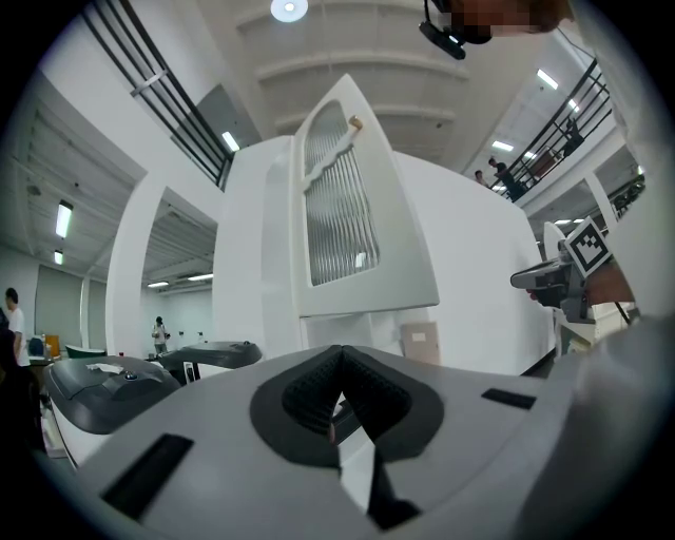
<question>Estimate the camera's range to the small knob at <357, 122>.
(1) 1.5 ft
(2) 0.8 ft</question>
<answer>(2) 0.8 ft</answer>
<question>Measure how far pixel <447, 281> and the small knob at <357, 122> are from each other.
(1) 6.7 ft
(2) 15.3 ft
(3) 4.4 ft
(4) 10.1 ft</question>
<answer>(3) 4.4 ft</answer>
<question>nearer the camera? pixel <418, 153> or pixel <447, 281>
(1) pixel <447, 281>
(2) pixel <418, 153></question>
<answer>(1) pixel <447, 281></answer>
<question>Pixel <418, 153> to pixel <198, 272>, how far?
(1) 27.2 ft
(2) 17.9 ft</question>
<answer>(1) 27.2 ft</answer>
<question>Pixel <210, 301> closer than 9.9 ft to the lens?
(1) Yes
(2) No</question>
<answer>(2) No</answer>
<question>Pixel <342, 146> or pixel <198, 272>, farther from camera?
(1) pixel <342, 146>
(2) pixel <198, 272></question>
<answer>(2) pixel <198, 272></answer>
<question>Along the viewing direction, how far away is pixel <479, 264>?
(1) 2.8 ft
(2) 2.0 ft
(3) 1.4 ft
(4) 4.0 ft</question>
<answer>(4) 4.0 ft</answer>
